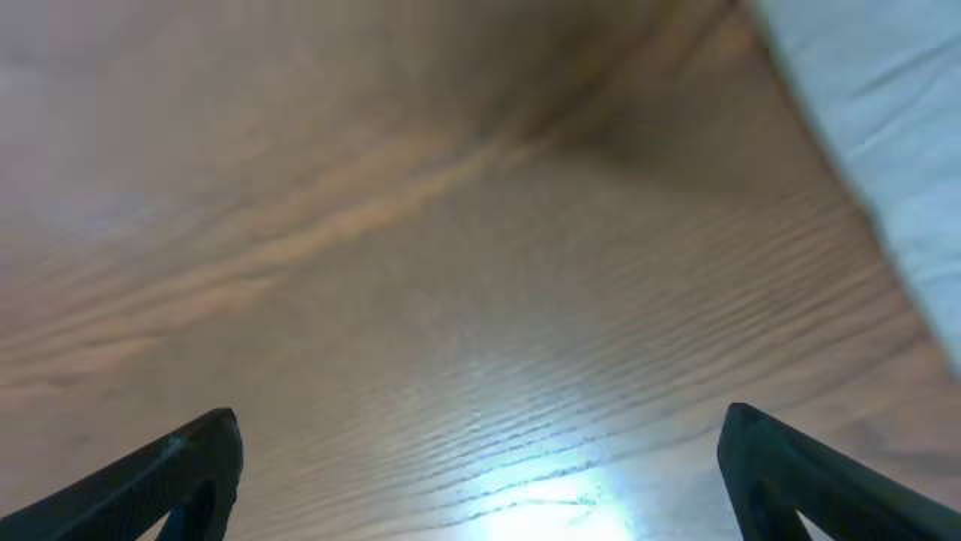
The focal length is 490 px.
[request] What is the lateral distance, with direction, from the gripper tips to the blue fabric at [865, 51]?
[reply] Right by 0.173 metres.
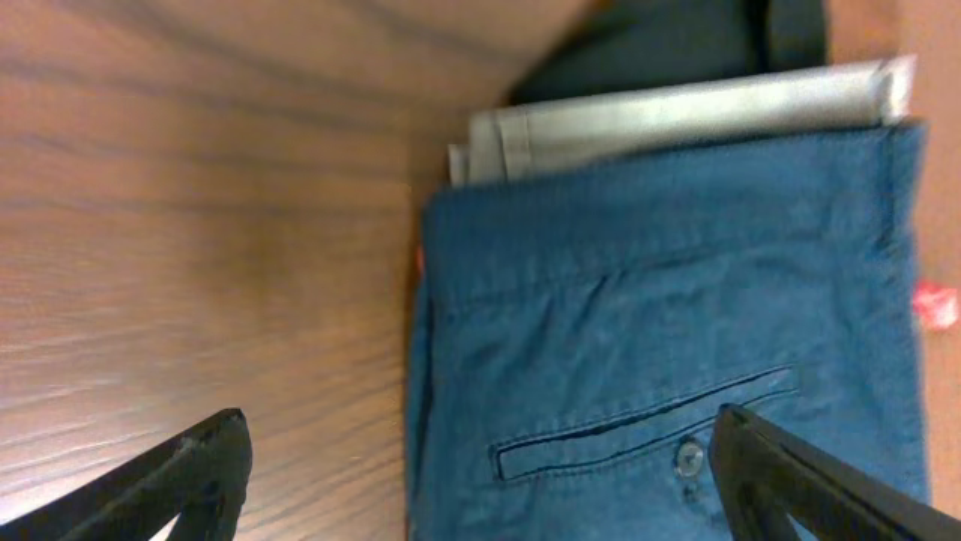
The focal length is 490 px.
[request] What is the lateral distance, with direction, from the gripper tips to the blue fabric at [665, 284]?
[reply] Right by 0.073 metres.
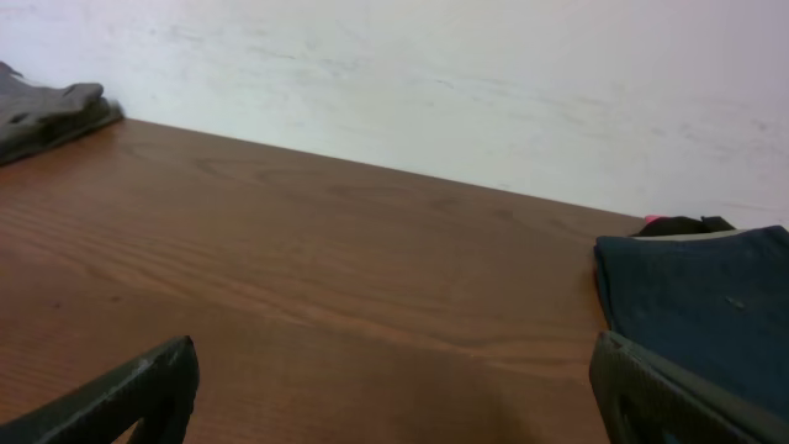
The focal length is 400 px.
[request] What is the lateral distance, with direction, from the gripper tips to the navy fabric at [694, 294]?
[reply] Right by 0.310 metres.
